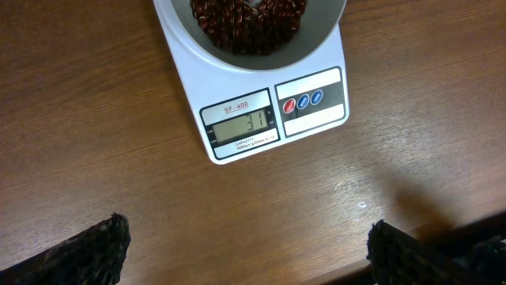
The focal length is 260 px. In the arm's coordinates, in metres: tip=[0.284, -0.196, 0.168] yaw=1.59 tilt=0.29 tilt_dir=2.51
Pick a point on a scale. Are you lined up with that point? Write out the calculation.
Scale: at (267, 100)
Where the gripper would land: (223, 140)
Gap right in the image: about 0.043 m
Gap up in the image: about 0.039 m
Image right, in the arm's axes = (cos(yaw), sin(yaw)) = (cos(1.59), sin(1.59)) = (-0.019, 1.000)
Image up, in the arm's axes = (-sin(yaw), cos(yaw)) = (-1.000, -0.019)
Move = gap right * image right + gap up * image up = 0.043 * (-0.019, 1.000) + 0.039 * (-1.000, -0.019) = (-0.040, 0.042) m
Target = tip + move = (0.284, -0.196) + (-0.040, 0.042) = (0.244, -0.154) m
Distance to move = sqrt((-0.040)^2 + 0.042^2) = 0.058 m
Lined up (within 0.02 m)? 0.058 >= 0.02, so no
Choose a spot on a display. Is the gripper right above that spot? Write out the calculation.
Display: at (248, 123)
Where the gripper would land: (223, 140)
Gap right in the image: about 0.024 m
Gap up in the image: about 0.017 m
Image right, in the arm's axes = (cos(yaw), sin(yaw)) = (cos(1.59), sin(1.59)) = (-0.019, 1.000)
Image up, in the arm's axes = (-sin(yaw), cos(yaw)) = (-1.000, -0.019)
Move = gap right * image right + gap up * image up = 0.024 * (-0.019, 1.000) + 0.017 * (-1.000, -0.019) = (-0.017, 0.024) m
Target = tip + move = (0.284, -0.196) + (-0.017, 0.024) = (0.267, -0.172) m
Distance to move = sqrt((-0.017)^2 + 0.024^2) = 0.029 m
Lined up (within 0.02 m)? 0.029 >= 0.02, so no
